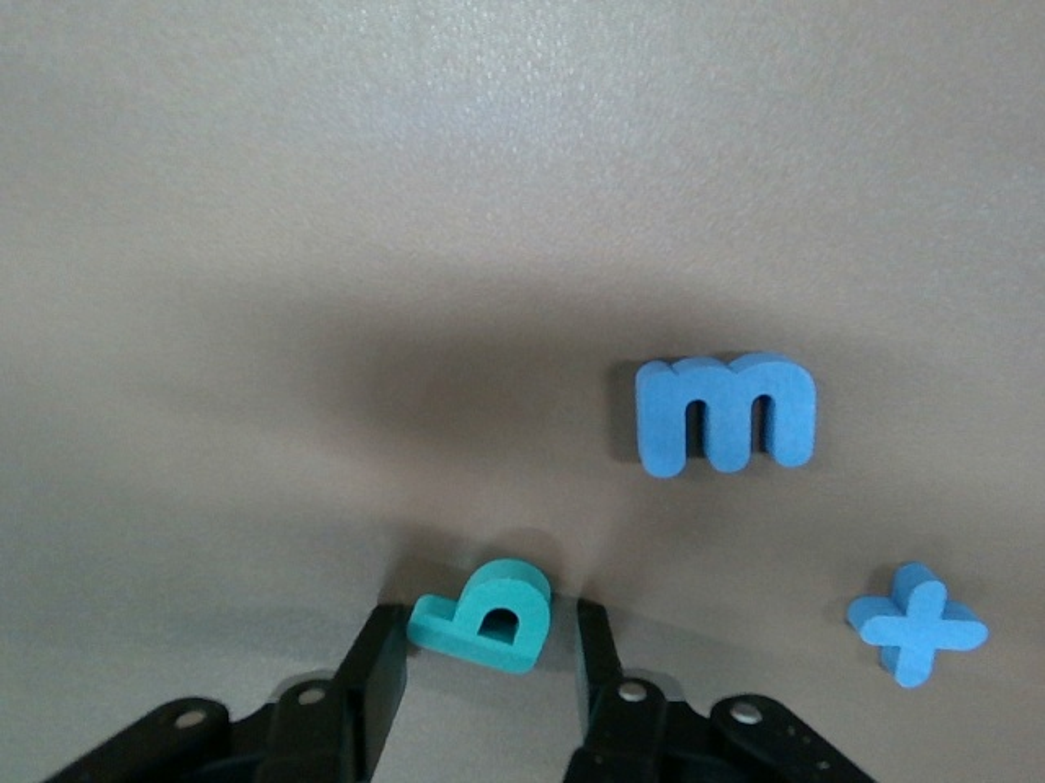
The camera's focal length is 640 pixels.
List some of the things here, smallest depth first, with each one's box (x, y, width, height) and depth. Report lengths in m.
- blue foam letter m: [635, 352, 181, 126]; 0.129 m
- blue foam plus sign: [847, 563, 141, 125]; 0.146 m

